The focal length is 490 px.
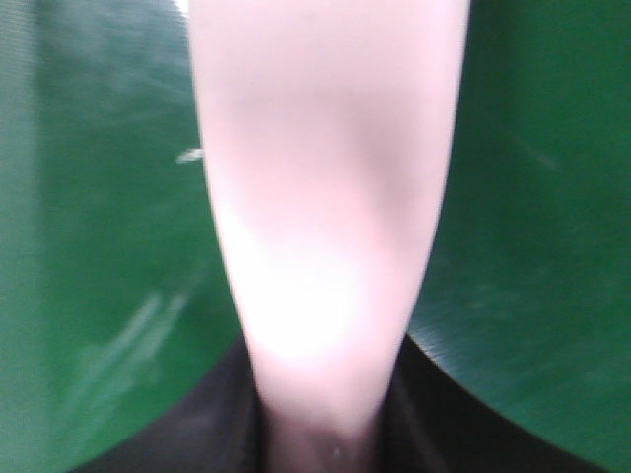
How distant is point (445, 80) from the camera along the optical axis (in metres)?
0.096

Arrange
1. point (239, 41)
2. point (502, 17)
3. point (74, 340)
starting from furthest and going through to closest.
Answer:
point (74, 340) > point (502, 17) > point (239, 41)

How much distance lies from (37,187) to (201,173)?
0.169 feet

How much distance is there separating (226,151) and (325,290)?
0.030m

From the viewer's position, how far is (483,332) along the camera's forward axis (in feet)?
0.544

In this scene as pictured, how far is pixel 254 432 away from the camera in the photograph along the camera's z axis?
0.075m

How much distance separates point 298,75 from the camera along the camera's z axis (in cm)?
7.8

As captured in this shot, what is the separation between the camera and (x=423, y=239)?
9.7 centimetres

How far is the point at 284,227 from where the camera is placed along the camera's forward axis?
0.084m

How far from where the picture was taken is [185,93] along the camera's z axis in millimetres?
138

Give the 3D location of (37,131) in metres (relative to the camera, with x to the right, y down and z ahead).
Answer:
(-0.082, -0.026, 0.145)

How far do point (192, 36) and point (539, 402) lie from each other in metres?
0.168

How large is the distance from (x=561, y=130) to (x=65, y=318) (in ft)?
0.558

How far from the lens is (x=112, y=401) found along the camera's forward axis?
18.3cm

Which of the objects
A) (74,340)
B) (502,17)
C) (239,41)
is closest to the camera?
(239,41)

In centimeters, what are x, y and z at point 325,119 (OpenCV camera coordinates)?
(0.2, -1.6, 7.9)

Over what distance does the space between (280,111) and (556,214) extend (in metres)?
0.106

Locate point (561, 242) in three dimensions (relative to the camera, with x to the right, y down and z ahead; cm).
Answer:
(7.6, 0.7, 15.2)

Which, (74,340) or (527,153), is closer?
(527,153)

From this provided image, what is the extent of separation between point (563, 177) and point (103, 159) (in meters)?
0.137

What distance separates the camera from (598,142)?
0.460 feet

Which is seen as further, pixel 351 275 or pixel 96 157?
pixel 96 157

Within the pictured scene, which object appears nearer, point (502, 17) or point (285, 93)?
point (285, 93)
